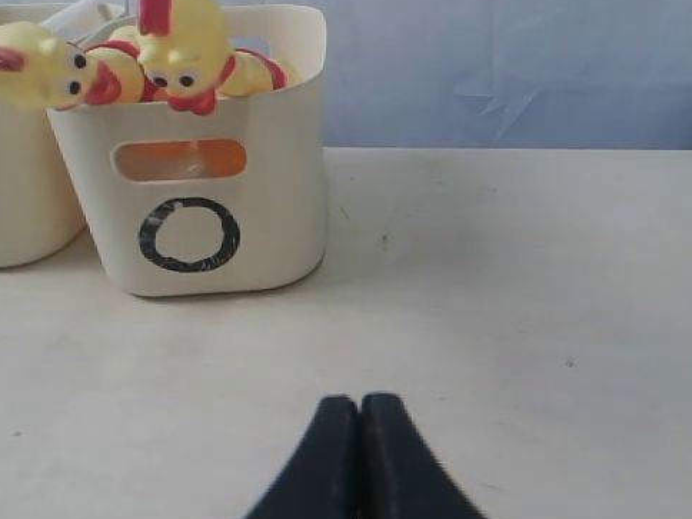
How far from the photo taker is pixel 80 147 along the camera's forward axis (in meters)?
0.426

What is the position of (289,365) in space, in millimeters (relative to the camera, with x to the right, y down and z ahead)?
(-34, 64, 424)

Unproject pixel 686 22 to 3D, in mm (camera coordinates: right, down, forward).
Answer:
(334, -233, 689)

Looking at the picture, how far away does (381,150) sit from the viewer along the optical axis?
0.690 meters

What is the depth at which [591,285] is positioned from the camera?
1.560 feet

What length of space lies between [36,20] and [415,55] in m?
0.375

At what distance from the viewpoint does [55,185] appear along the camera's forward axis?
0.531 metres

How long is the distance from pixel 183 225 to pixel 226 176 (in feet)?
0.143

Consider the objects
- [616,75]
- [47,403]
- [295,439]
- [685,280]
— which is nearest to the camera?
[295,439]

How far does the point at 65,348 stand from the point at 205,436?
0.430 feet

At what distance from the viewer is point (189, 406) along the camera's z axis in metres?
0.400

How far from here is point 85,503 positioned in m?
0.348

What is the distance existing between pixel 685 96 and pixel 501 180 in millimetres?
261

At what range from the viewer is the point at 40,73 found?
282 millimetres

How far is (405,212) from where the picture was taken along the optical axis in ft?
1.901

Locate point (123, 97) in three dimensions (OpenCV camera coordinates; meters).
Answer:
(-0.127, -0.093, 0.408)

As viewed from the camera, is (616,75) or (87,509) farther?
(616,75)

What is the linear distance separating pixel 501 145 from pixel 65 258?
476 millimetres

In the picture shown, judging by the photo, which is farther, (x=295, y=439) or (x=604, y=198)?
(x=604, y=198)

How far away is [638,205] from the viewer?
56.5 centimetres

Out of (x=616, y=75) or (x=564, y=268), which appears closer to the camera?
(x=564, y=268)

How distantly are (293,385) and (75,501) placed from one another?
0.414ft

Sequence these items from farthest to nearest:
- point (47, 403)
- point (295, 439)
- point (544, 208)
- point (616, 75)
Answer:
point (616, 75) > point (544, 208) > point (47, 403) > point (295, 439)
